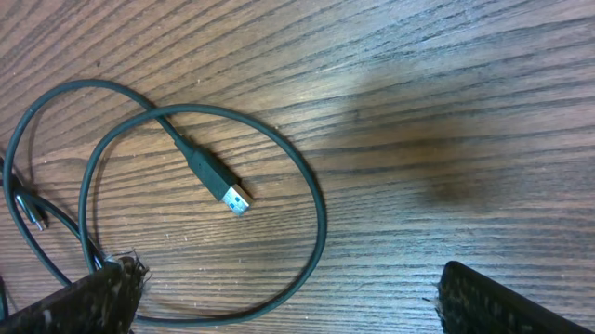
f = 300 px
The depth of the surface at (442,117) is 116 mm.
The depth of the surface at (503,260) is 119 mm.
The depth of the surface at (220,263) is 167 mm.
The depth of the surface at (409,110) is 120 mm.
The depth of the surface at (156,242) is 180 mm.
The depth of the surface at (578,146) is 104 mm.
